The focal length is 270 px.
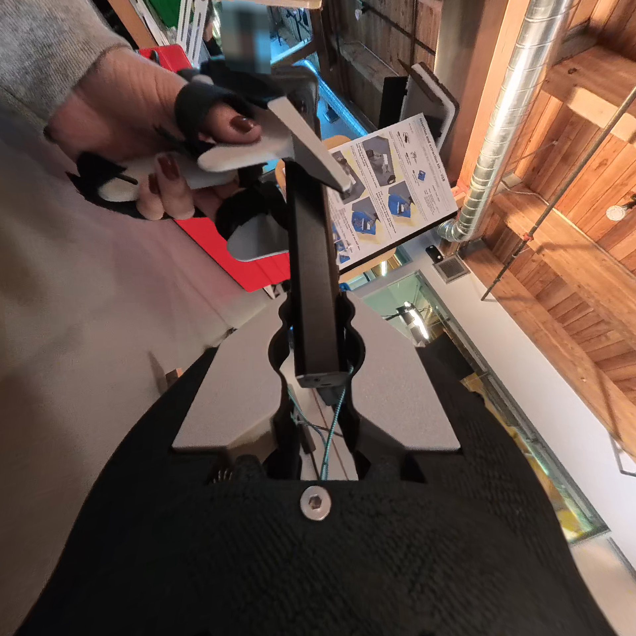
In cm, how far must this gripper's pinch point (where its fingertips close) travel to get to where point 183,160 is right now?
11.8

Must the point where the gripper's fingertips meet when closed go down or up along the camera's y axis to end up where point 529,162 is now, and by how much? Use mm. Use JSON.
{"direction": "up", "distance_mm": 1664}

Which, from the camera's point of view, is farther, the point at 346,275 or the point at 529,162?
the point at 529,162

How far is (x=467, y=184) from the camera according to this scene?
10.258ft

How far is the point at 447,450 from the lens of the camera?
0.06m

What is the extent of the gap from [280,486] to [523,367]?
447.1 cm

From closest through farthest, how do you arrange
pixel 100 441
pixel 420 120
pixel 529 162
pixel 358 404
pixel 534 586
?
pixel 534 586 < pixel 358 404 < pixel 100 441 < pixel 420 120 < pixel 529 162

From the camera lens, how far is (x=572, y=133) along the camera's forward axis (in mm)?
2379

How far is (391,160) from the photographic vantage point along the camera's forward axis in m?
0.72

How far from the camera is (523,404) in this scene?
11.157 ft

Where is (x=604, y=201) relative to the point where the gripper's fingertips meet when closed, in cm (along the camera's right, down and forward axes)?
(256.8, -102.6, 223.7)

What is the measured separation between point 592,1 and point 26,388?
11.429 ft

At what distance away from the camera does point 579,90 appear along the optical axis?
187.2 cm

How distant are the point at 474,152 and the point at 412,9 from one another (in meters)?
1.97

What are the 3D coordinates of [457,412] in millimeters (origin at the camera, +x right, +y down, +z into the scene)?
(37, 25, 71)

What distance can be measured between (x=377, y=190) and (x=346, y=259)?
0.20 meters

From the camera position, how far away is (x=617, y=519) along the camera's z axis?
2833 millimetres

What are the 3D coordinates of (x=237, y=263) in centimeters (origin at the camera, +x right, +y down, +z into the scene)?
(-12.7, -8.6, 42.3)

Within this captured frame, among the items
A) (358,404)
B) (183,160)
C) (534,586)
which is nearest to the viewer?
(534,586)

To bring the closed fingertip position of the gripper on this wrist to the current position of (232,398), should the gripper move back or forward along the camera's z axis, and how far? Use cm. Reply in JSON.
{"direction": "back", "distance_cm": 7.8}

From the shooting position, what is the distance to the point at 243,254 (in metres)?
0.20

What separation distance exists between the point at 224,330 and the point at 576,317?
171.79 inches

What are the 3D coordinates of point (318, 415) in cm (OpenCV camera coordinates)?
(0.0, 21.0, 57.6)

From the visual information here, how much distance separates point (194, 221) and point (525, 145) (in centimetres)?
382.4

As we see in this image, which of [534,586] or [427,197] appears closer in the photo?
[534,586]

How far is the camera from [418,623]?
38mm

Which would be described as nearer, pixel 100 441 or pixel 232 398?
pixel 232 398
